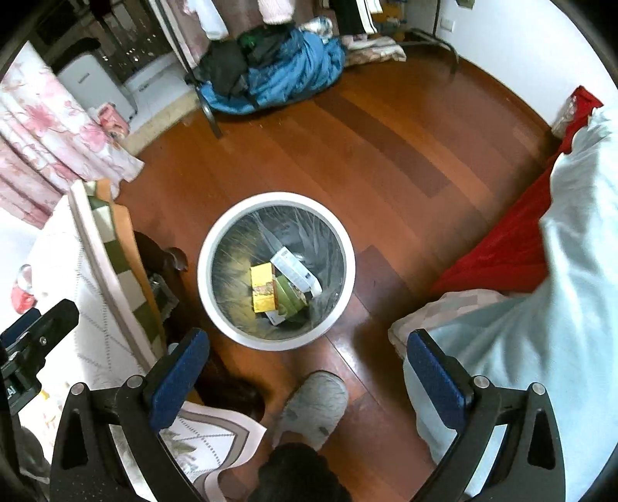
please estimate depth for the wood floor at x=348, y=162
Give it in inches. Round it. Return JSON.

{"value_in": 28}

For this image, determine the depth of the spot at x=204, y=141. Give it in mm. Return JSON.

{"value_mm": 844}

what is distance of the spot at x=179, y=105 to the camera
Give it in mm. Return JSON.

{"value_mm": 1000}

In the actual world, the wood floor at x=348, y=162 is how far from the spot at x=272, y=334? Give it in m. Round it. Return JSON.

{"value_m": 0.57}

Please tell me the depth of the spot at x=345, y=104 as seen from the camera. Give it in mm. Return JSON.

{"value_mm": 797}

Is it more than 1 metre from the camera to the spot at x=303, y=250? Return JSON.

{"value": false}

